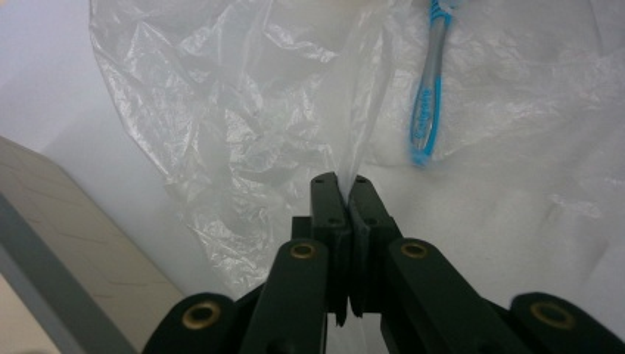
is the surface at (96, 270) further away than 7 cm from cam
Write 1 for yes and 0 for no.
1

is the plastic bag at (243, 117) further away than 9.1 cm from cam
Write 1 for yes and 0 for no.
1

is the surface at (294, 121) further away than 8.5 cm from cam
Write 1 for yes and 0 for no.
1

